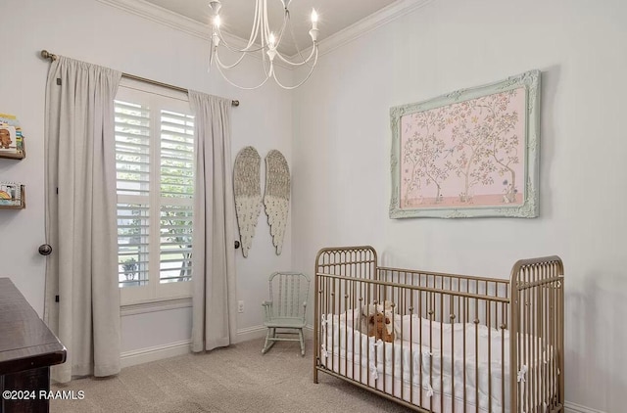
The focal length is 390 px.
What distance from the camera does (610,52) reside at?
205 cm

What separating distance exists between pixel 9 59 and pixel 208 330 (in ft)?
7.71

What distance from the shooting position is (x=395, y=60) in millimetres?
3096

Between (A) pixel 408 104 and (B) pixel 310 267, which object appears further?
(B) pixel 310 267

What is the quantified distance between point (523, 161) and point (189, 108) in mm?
2550

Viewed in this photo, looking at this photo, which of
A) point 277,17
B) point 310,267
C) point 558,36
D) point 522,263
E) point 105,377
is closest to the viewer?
point 522,263

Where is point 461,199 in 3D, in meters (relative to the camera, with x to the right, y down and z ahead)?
(0.99, -0.05, 2.62)

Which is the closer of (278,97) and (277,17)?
(277,17)

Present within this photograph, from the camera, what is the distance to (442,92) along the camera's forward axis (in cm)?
277

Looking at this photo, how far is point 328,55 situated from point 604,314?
2.93m

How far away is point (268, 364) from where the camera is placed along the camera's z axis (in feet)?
9.86

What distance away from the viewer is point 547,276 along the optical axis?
6.66 feet

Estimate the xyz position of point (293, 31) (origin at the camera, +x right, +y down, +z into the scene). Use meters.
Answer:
(-0.18, -1.55, 3.46)

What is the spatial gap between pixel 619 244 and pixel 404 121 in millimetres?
1560

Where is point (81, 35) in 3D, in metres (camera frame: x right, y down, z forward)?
(-1.65, -1.22, 2.79)

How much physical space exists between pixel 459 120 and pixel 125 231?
2.52 metres

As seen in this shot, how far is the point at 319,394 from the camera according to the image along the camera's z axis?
249 cm

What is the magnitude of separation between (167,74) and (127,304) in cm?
184

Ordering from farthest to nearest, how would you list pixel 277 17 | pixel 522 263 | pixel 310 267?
pixel 310 267, pixel 277 17, pixel 522 263

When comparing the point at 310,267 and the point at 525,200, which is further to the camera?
the point at 310,267

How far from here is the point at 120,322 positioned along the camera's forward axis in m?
2.88

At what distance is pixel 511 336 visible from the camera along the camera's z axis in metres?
1.70

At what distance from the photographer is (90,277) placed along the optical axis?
2686 mm
